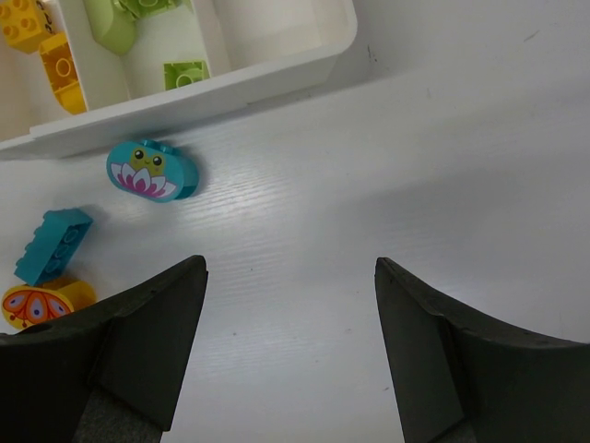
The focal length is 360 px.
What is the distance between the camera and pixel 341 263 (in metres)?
0.303

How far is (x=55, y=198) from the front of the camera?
1.028ft

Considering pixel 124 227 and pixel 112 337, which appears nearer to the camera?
pixel 112 337

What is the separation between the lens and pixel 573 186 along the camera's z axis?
28.3 cm

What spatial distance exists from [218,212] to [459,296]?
21.4cm

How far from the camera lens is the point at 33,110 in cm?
30.4

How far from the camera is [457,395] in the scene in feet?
0.229

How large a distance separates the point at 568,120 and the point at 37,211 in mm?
448

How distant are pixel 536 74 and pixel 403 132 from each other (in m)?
0.109

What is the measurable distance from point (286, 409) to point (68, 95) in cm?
31.7

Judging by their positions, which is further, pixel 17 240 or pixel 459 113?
pixel 17 240

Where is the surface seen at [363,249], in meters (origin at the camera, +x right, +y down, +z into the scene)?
(0.050, 0.026, 0.300)

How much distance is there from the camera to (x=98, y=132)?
243mm

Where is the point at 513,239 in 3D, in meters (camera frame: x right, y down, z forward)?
(0.171, 0.017, 0.291)

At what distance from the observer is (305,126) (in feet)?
0.956

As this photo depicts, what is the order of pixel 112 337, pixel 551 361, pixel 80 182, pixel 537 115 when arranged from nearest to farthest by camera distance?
pixel 551 361 → pixel 112 337 → pixel 537 115 → pixel 80 182

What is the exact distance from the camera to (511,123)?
280 mm

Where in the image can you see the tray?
[183, 106]
